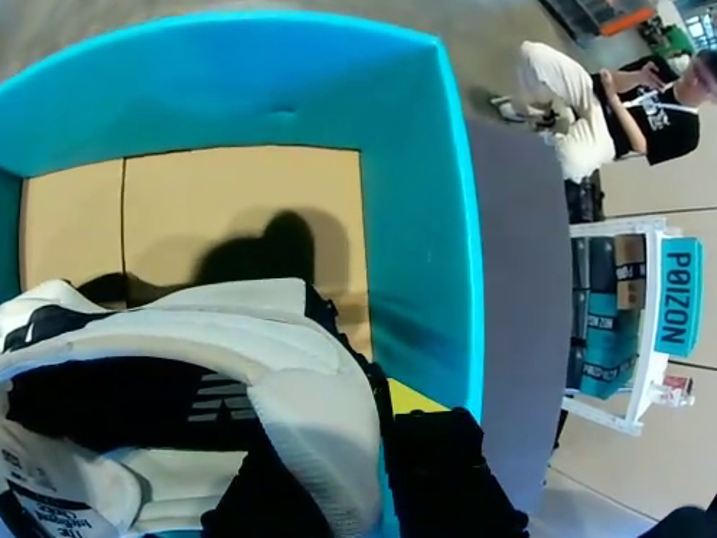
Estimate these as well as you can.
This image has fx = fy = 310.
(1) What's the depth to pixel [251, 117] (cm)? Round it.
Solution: 19 centimetres
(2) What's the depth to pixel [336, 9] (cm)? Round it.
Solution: 105 centimetres
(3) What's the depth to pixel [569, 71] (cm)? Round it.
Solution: 76 centimetres
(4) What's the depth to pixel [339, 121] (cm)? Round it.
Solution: 21 centimetres
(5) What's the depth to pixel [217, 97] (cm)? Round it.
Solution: 15 centimetres
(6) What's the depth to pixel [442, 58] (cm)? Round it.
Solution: 13 centimetres
